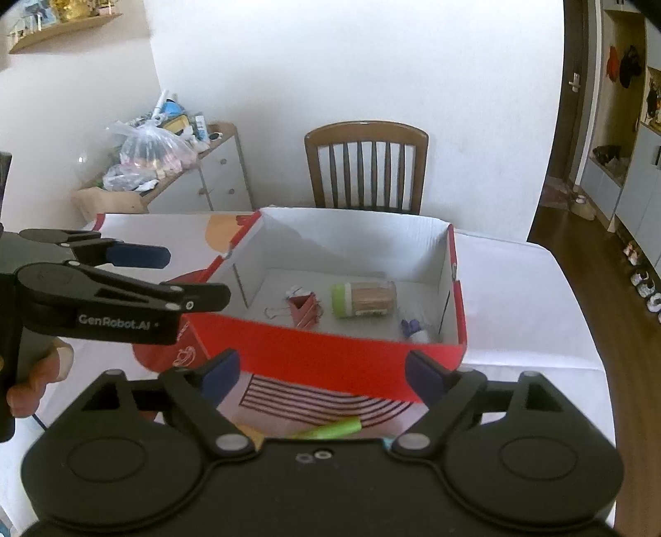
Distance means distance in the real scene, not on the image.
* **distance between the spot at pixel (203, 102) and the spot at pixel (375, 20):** 30.3 inches.
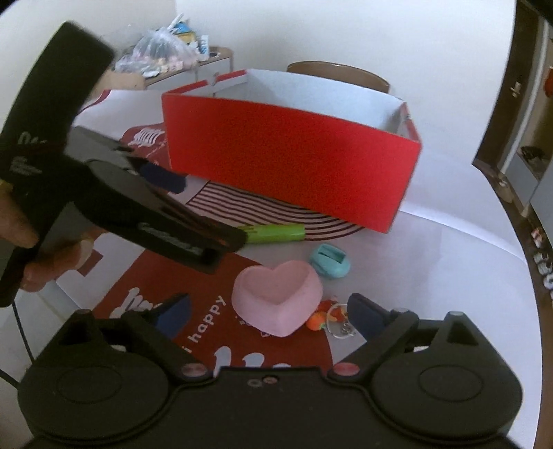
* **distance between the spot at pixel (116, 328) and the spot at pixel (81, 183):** 2.7 inches.
